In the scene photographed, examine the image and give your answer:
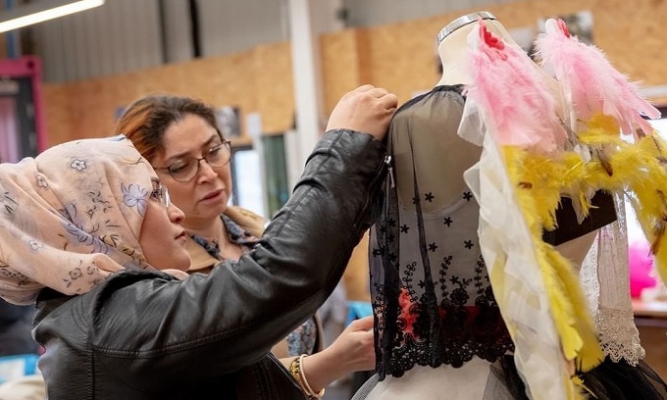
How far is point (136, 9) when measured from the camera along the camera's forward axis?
922 cm

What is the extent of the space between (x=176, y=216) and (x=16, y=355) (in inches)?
116

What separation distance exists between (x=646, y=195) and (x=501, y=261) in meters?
0.38

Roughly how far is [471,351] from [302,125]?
5.97m

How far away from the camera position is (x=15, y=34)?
1000 centimetres

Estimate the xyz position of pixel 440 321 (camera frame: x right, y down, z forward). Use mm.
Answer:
(166, 187, 1405)

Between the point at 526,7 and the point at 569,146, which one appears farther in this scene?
the point at 526,7

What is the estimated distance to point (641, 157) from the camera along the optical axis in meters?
1.42

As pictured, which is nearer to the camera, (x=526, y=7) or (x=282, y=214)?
(x=282, y=214)

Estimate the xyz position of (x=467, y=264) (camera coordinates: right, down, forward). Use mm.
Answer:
(207, 99, 1404)

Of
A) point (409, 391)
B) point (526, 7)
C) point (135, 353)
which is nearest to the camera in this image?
point (135, 353)

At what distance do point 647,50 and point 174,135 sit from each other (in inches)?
169

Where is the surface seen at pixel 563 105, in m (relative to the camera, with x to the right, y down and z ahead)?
(0.37, -0.15, 1.47)

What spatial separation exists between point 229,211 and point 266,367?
0.90 metres

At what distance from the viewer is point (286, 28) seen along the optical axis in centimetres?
797

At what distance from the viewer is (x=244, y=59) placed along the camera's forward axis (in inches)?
315

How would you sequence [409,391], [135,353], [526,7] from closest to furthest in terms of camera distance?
[135,353]
[409,391]
[526,7]

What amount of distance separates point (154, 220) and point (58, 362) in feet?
0.89

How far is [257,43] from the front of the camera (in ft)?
27.1

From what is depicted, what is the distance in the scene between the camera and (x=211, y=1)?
338 inches

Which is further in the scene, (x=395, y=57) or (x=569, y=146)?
(x=395, y=57)

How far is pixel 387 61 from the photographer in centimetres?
701

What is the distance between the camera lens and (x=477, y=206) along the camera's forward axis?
4.55 ft
